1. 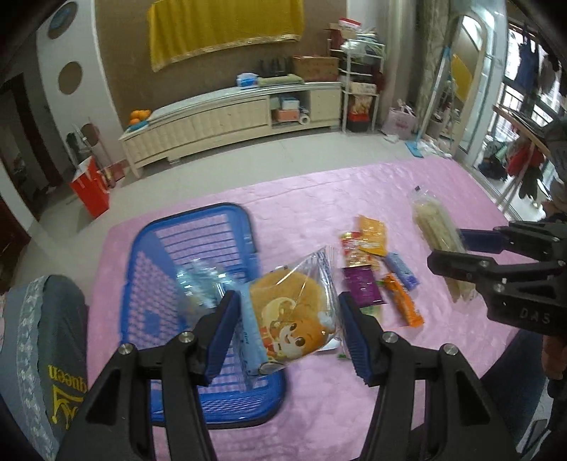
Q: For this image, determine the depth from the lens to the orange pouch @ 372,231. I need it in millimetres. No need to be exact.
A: 400 mm
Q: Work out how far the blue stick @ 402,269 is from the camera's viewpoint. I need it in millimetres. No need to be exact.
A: 333 mm
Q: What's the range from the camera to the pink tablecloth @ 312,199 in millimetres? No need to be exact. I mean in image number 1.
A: 476 mm
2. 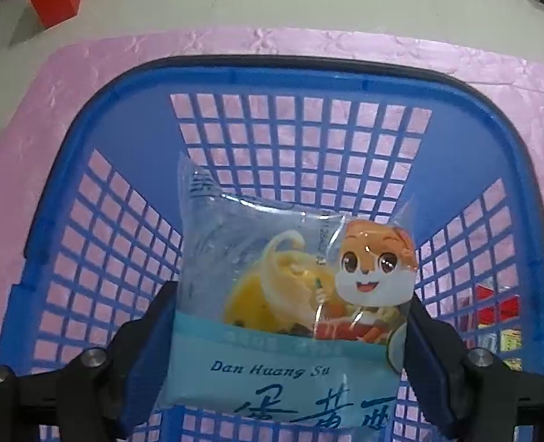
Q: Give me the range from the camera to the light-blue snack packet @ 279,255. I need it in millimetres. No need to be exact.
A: 100 mm
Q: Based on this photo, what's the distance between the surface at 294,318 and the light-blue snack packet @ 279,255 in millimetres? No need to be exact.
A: 18 mm
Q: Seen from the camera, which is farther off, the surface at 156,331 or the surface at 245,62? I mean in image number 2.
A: the surface at 245,62
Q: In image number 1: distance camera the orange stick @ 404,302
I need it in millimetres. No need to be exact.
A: 297 mm
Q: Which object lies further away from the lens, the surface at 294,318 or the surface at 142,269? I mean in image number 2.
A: the surface at 142,269
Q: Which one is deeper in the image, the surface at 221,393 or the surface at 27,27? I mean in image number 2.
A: the surface at 27,27
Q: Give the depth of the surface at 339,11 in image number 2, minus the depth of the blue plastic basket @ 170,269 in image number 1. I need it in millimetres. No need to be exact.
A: 666 mm
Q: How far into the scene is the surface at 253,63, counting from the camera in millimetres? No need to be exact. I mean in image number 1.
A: 1312 mm
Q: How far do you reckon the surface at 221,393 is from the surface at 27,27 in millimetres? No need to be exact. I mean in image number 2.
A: 1782 mm
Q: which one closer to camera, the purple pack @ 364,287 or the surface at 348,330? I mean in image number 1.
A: the surface at 348,330
